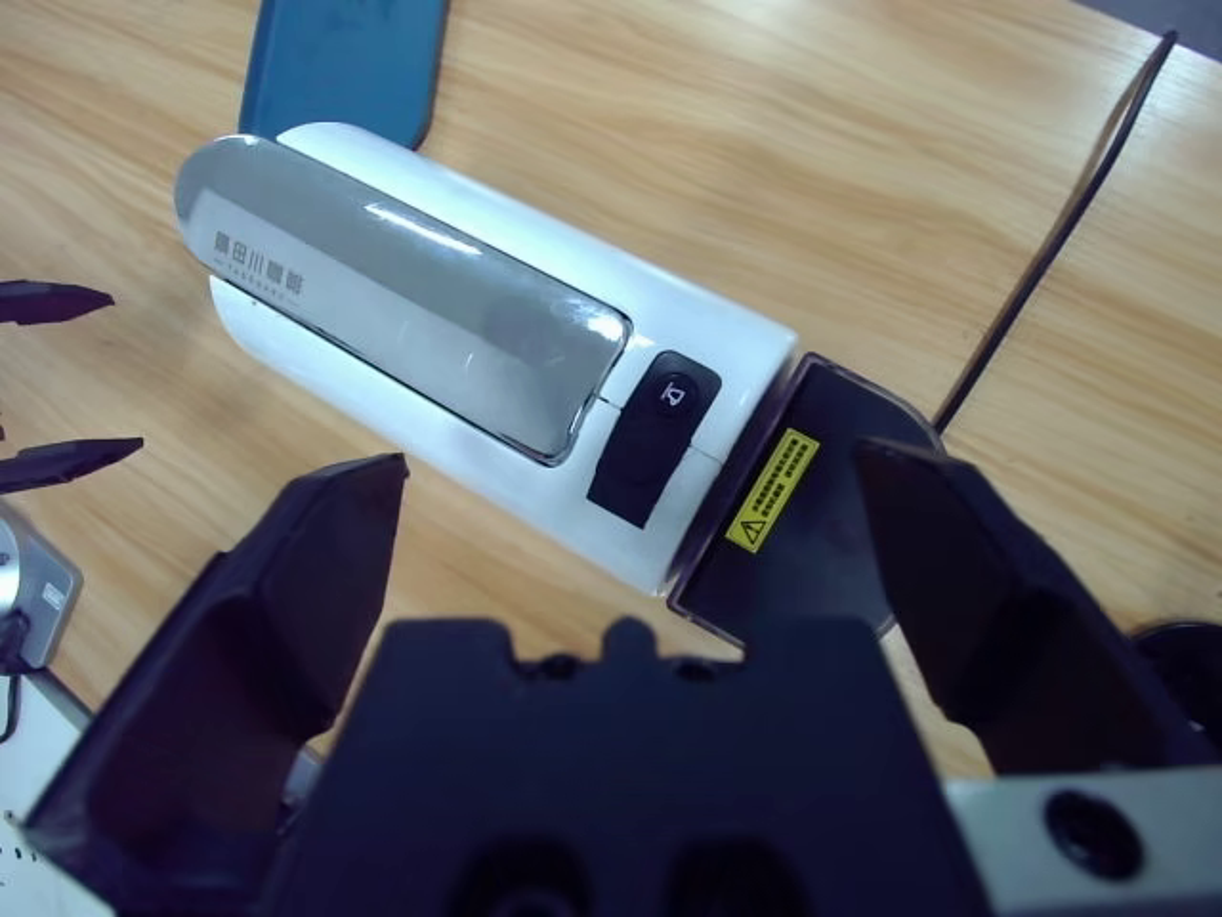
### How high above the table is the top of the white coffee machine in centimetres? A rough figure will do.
about 23 cm

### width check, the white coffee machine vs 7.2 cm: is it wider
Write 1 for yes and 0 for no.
1

